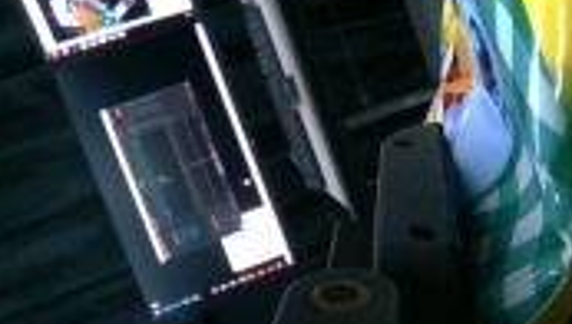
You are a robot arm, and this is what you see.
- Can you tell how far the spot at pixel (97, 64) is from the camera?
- Close to 177.8 cm.
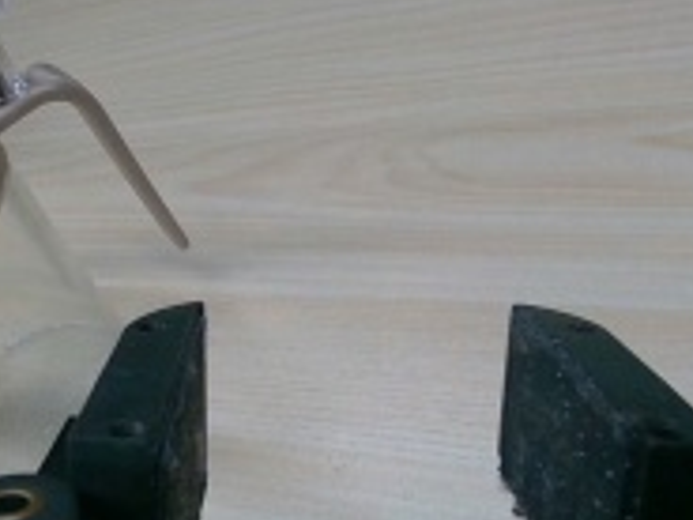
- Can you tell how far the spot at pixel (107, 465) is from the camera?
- Close to 7.1 cm.
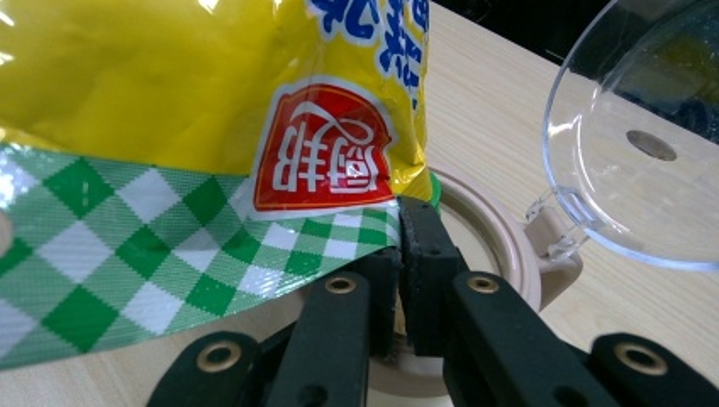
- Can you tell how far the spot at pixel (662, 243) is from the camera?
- Close to 9.7 cm.
